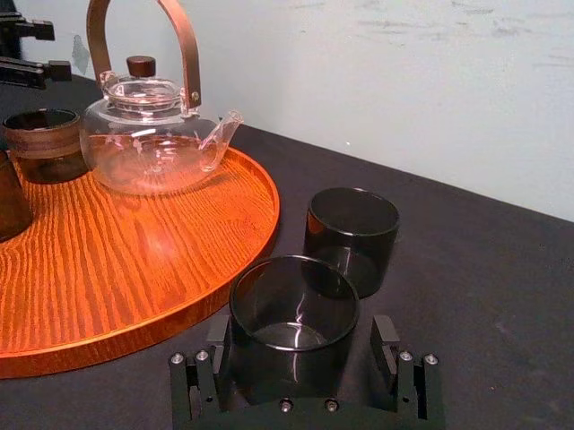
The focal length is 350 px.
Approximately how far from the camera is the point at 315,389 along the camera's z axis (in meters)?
0.180

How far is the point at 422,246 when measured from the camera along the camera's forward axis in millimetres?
318

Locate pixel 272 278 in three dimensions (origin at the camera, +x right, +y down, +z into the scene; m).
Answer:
(-0.010, 0.035, 0.217)

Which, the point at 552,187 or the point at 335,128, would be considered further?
the point at 335,128

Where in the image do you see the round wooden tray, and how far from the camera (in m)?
(135, 260), 0.277 m

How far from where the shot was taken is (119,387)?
19.3cm

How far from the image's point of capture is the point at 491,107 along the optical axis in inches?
14.83

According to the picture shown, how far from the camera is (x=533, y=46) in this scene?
336 millimetres

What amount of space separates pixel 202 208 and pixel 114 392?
18.7 centimetres

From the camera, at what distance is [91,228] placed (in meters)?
0.307

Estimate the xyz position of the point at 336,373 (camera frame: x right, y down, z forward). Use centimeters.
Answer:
(2.5, 8.0, 18.5)

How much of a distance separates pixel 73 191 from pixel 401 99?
1.247 feet

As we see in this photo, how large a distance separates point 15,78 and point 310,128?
341 millimetres

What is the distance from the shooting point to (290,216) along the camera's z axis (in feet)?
1.140

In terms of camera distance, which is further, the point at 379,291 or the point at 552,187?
the point at 552,187

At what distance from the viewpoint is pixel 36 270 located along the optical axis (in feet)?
0.855

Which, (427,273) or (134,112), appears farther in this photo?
(134,112)

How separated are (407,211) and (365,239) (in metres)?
0.160

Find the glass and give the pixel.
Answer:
(294, 314)
